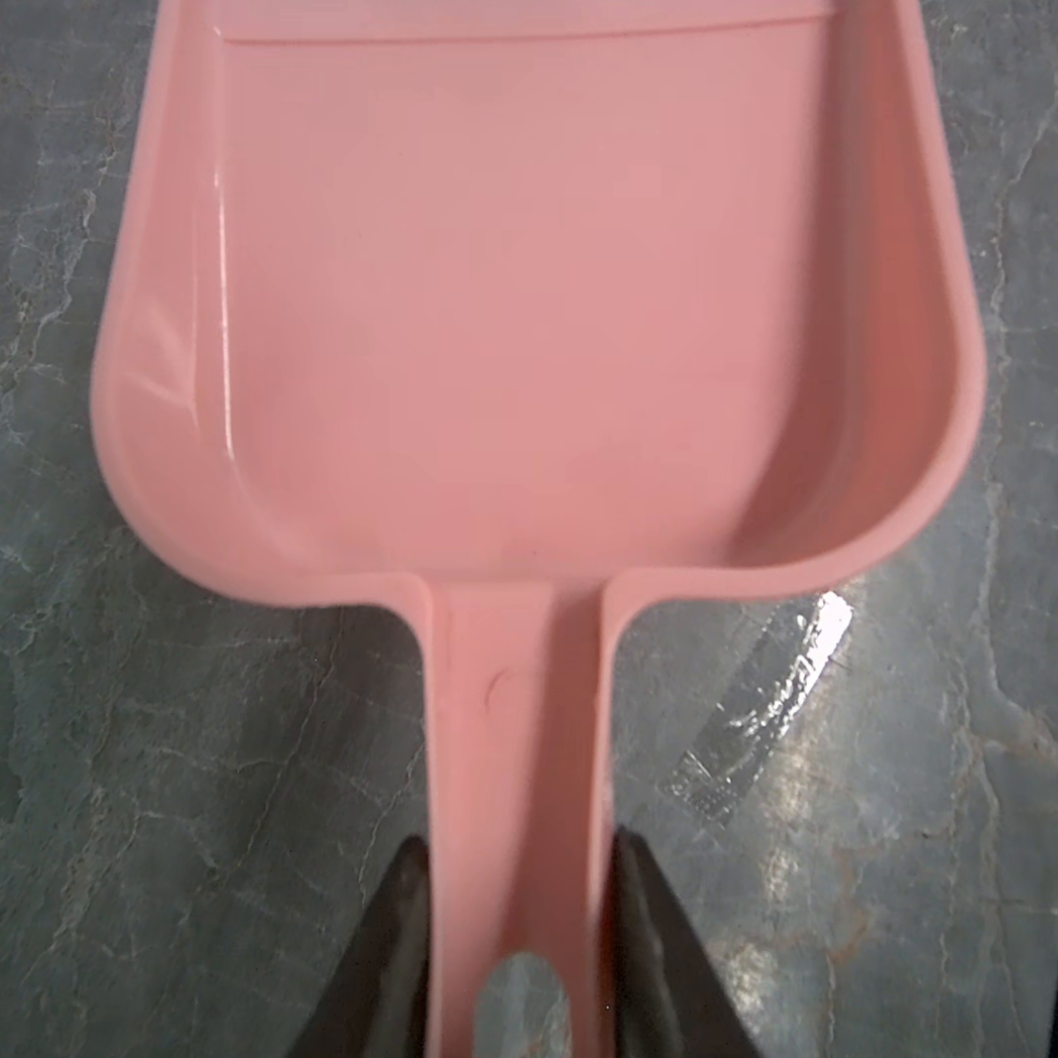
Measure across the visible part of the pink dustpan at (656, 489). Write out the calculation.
Real size ≈ 12.0 cm
Opposite edges: (126, 514), (958, 476)
Apparent size = √((958 - 126)² + (514 - 476)²) = 833 px
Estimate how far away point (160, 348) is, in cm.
11.7
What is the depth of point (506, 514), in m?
0.128
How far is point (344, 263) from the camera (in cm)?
13.4
